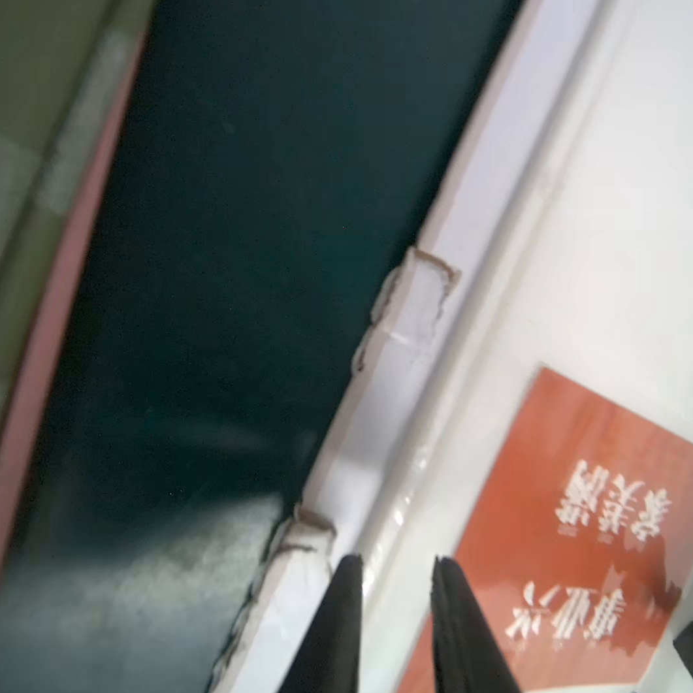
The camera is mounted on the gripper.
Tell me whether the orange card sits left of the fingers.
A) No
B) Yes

A

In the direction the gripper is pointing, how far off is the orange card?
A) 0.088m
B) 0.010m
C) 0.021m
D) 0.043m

D

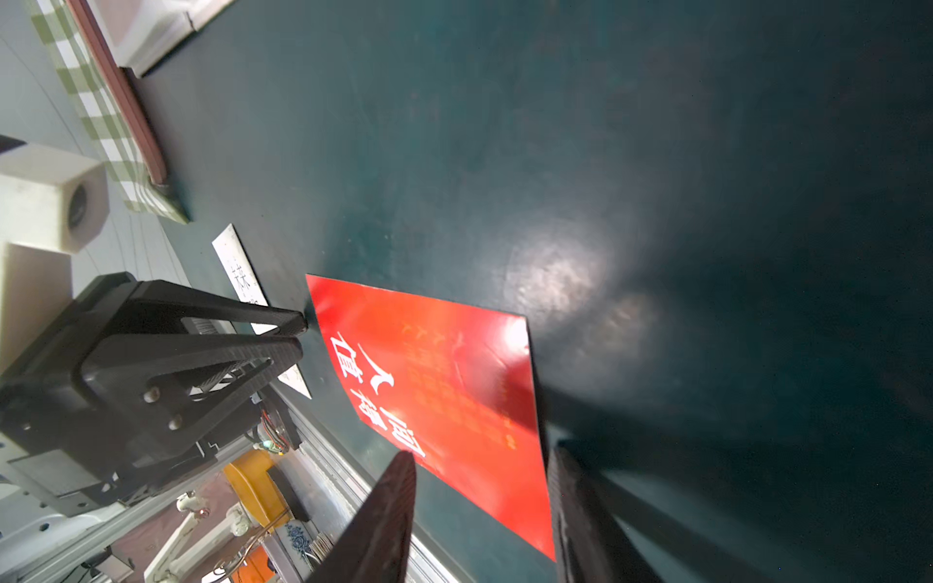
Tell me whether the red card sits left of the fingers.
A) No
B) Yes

B

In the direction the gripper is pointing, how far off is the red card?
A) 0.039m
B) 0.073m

A

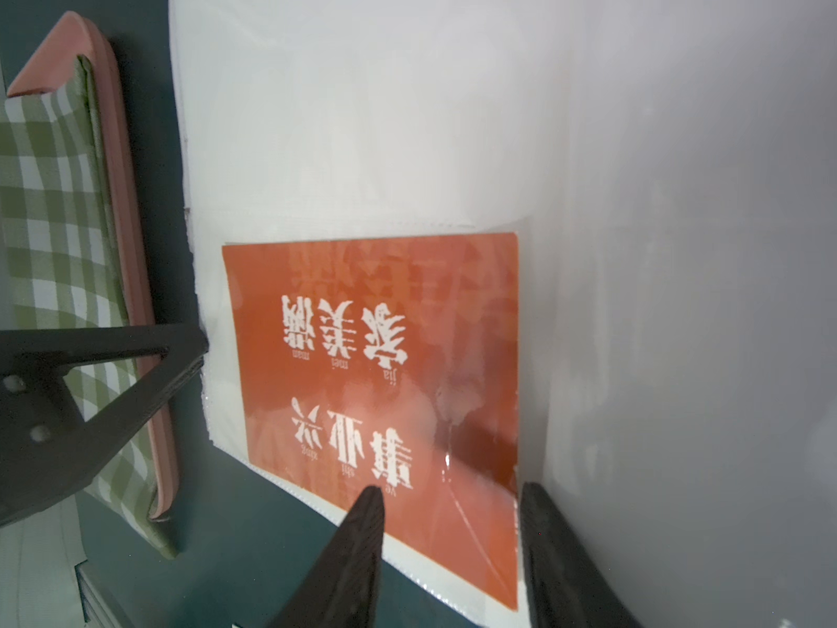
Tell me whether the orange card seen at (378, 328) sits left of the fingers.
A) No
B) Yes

B

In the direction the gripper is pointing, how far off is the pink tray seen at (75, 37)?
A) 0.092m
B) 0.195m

B

